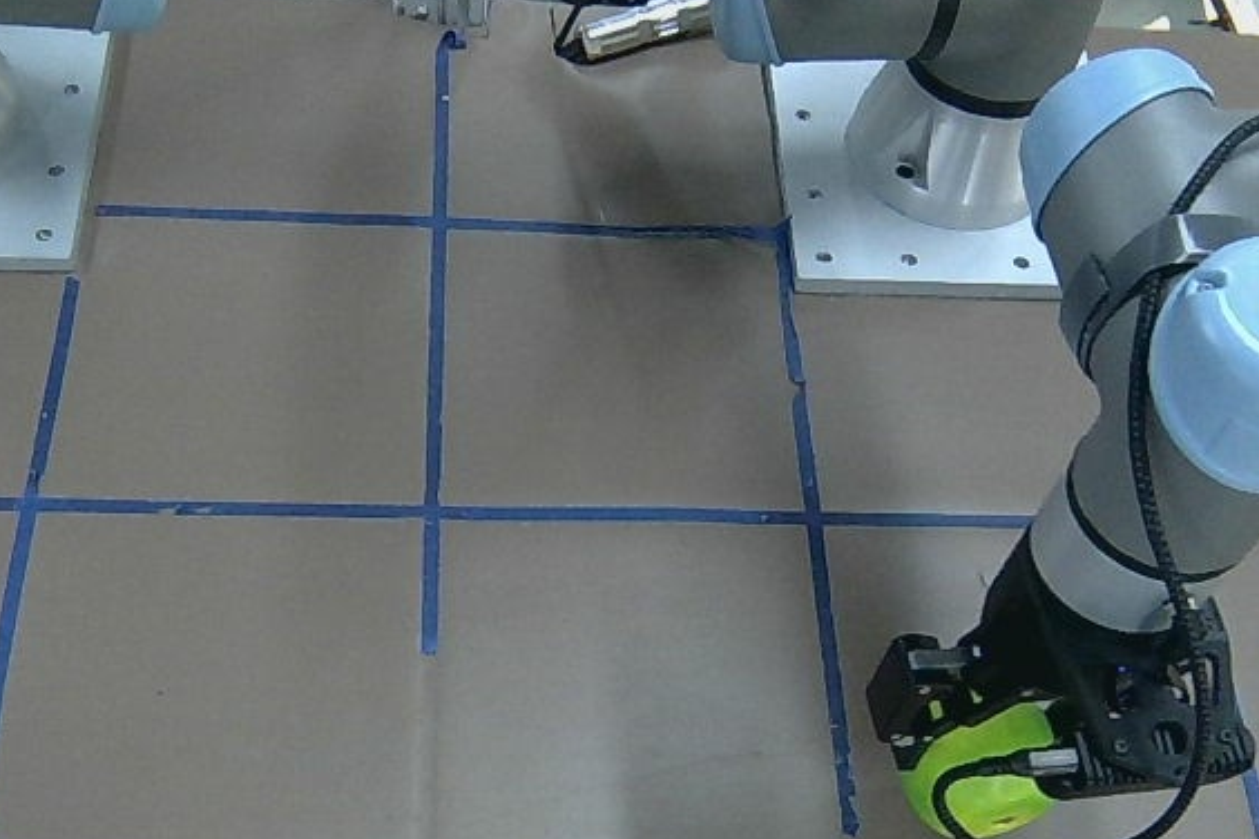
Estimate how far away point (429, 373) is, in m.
1.028
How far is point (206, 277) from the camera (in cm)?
105.4
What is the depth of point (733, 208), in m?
1.113
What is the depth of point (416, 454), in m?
0.991
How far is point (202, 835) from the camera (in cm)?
86.1
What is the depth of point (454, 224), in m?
1.089
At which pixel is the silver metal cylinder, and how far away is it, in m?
(641, 23), 1.177 m
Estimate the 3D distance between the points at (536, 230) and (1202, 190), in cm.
60.0
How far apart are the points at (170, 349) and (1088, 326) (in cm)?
64.5
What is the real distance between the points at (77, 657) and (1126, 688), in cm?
58.1
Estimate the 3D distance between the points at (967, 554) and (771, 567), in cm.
12.6
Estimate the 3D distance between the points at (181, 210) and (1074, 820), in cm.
71.7
